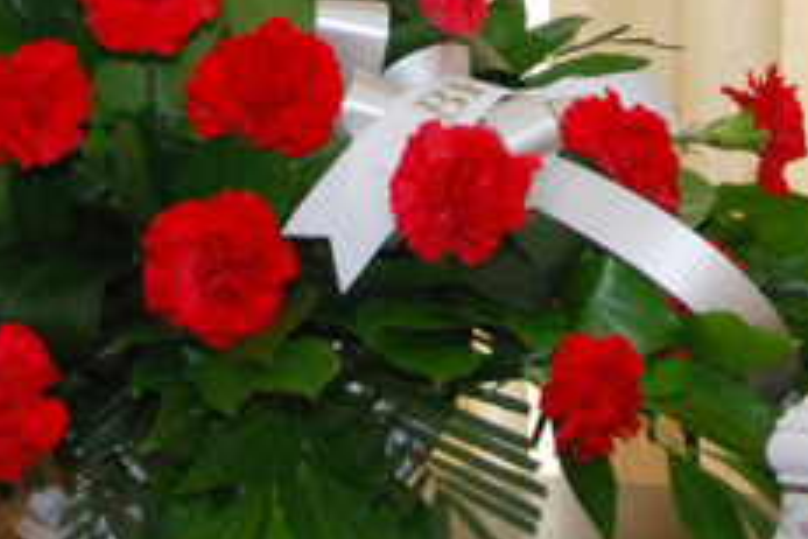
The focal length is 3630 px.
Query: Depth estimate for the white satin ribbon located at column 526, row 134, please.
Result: 6 ft.
